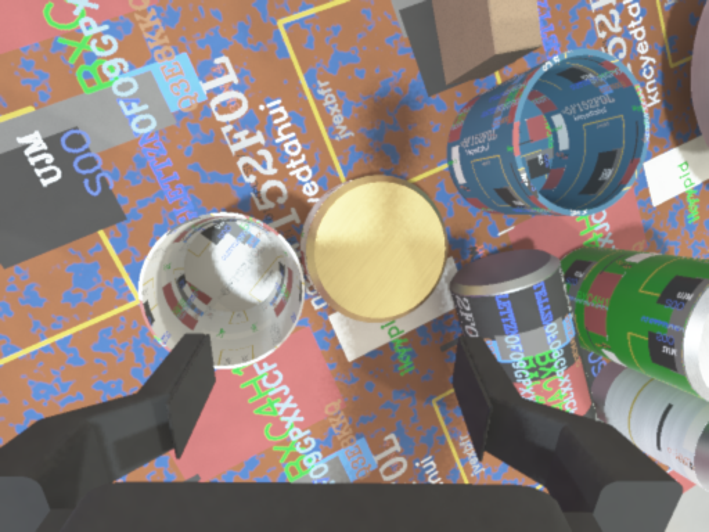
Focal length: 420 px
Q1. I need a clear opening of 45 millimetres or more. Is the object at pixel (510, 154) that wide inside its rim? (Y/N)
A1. Y.

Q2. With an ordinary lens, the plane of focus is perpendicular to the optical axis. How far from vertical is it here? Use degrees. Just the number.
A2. 74

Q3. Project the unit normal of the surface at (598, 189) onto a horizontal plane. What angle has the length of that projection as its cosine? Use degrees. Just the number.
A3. 0

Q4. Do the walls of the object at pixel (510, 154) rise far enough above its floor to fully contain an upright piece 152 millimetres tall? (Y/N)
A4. N.

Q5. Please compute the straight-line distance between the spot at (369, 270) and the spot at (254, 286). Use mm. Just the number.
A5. 70

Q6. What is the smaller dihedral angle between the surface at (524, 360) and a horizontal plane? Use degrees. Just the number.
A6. 31

